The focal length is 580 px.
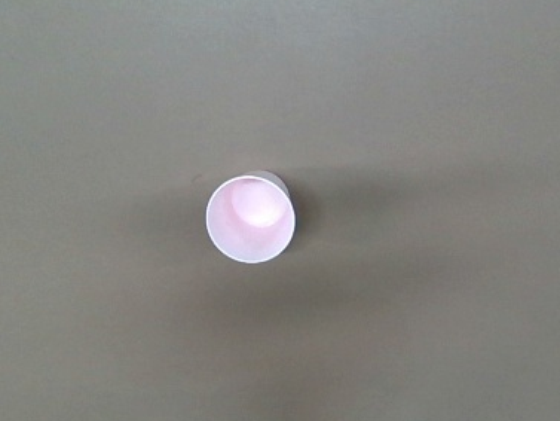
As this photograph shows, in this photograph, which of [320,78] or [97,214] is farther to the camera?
[97,214]

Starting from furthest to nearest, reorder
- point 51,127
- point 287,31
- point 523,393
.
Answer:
point 523,393 > point 51,127 > point 287,31

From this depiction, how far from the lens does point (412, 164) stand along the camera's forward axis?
1.814 feet

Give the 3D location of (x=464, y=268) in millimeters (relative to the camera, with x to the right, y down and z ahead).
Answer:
(188, 59, 576)

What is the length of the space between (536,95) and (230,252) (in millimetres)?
317

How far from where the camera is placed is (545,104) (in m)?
0.529

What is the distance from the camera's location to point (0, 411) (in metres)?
0.657

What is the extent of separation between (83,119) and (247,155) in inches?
6.24

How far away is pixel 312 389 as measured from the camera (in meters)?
0.624

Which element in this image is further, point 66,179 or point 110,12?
point 66,179

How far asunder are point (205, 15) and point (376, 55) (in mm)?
158

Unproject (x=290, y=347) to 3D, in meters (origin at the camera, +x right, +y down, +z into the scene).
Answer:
(0.012, 0.147, 0.613)

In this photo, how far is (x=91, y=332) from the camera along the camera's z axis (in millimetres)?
624

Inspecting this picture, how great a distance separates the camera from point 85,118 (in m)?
0.564

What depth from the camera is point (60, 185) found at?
58.3 cm

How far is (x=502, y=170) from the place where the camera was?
548 mm

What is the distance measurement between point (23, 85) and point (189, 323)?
28.2 centimetres

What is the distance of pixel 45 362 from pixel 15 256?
0.405ft

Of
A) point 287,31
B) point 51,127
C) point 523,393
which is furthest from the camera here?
point 523,393

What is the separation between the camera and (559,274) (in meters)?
0.570

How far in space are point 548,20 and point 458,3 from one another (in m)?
0.083

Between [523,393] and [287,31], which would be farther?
[523,393]

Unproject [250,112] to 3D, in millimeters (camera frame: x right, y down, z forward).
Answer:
(-27, -92, 552)
